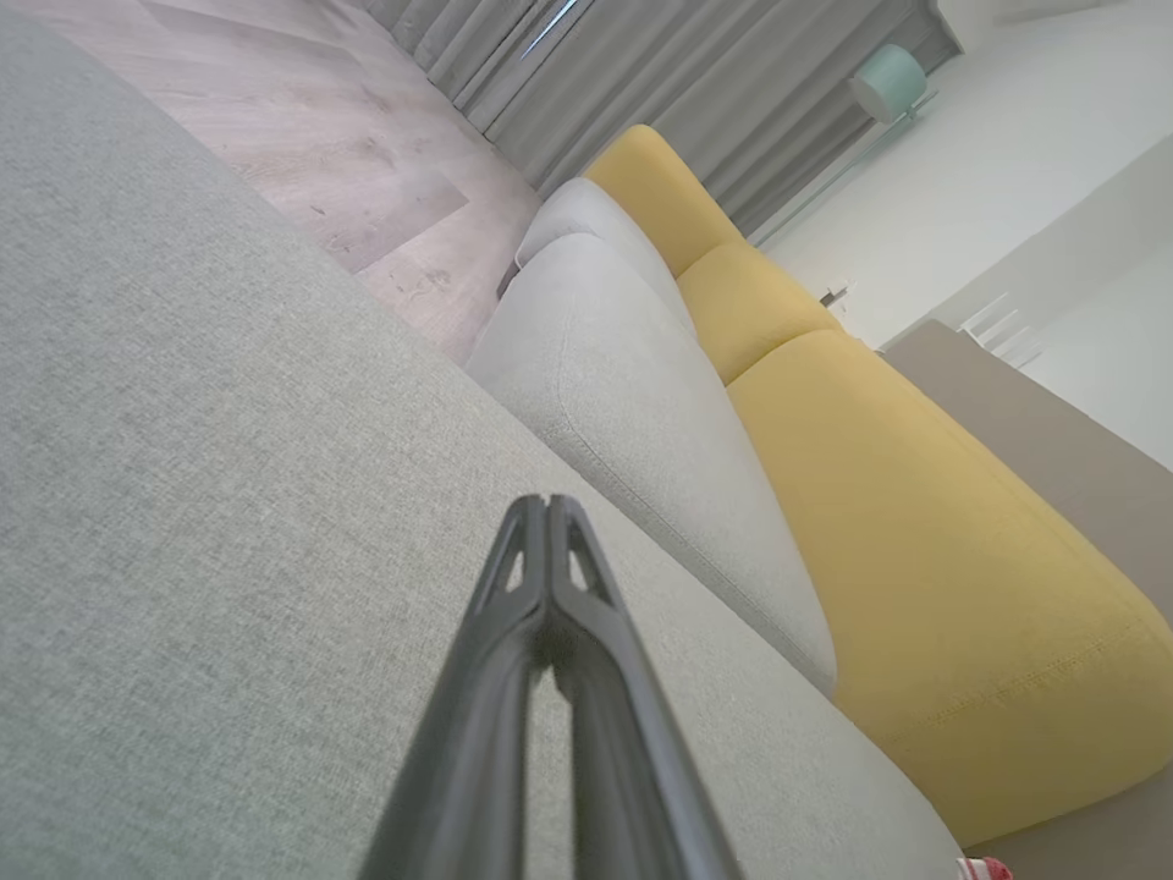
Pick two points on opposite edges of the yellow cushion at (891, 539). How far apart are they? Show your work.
Actual size ≈ 110.6 cm
Edges: (743, 374), (1117, 791)
Size in the image = sqrt((1117 - 743)^2 + (791 - 374)^2) = 560 px
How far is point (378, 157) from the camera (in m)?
1.692
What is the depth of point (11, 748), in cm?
11.1
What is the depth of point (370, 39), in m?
2.624
